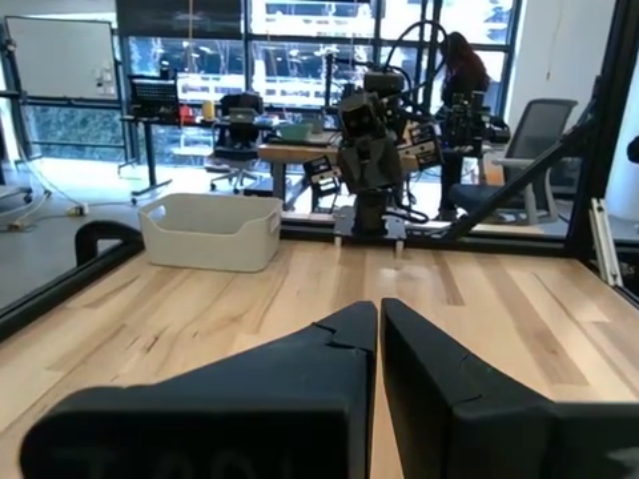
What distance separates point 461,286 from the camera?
60.9 centimetres

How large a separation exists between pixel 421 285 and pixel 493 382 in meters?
0.562

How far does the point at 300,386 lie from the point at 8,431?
37.2cm

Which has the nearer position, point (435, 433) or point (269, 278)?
point (435, 433)

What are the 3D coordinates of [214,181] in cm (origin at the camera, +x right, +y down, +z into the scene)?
(-106.2, -59.0, 444.1)

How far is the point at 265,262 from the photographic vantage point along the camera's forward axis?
0.651 meters

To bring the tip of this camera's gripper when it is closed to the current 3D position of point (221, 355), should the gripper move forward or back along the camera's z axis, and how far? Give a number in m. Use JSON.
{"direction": "forward", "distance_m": 0.322}

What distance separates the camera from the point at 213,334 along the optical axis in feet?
1.539

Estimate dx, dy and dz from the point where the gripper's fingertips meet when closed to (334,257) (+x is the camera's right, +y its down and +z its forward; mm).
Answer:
(11, 9, 595)

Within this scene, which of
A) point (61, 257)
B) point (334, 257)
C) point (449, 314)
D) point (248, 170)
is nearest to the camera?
point (449, 314)

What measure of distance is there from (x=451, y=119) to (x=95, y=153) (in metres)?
4.172

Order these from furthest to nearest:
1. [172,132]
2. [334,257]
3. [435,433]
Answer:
[172,132] → [334,257] → [435,433]

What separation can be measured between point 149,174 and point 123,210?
0.879m

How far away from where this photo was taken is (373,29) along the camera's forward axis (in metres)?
4.288

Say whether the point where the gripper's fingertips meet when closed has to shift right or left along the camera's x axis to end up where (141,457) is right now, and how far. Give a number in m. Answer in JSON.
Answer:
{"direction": "left", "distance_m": 0.029}

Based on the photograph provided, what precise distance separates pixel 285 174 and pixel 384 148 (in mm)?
1648

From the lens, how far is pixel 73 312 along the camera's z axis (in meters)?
0.508

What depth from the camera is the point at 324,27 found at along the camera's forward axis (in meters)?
4.317

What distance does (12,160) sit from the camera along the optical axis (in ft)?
15.435

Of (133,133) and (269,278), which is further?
(133,133)

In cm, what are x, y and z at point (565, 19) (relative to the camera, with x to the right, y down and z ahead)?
(235.6, -211.4, 402.1)

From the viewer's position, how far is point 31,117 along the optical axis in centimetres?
481.0

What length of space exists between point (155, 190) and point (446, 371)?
4.743 meters

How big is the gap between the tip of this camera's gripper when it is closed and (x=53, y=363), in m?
0.414

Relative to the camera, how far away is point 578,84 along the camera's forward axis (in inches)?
161.30

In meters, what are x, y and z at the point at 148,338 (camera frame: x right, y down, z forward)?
(-0.181, 0.105, 0.460)
